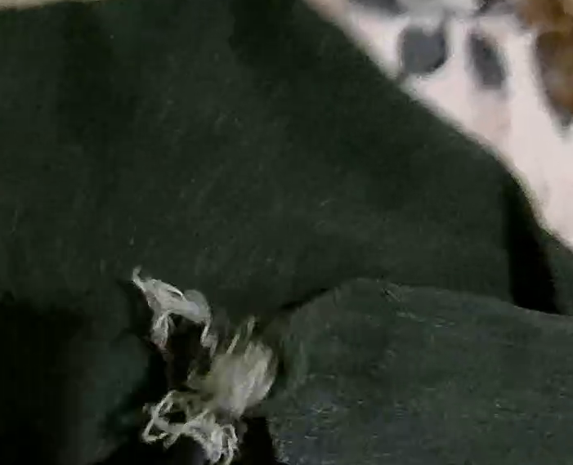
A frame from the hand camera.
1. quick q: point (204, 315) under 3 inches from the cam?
No
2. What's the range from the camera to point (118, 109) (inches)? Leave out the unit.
4
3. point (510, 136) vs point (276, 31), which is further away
point (510, 136)
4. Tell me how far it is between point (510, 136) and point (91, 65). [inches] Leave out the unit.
5
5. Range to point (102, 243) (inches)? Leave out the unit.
4
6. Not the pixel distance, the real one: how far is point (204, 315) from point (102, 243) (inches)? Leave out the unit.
1
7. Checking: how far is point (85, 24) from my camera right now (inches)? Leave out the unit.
4
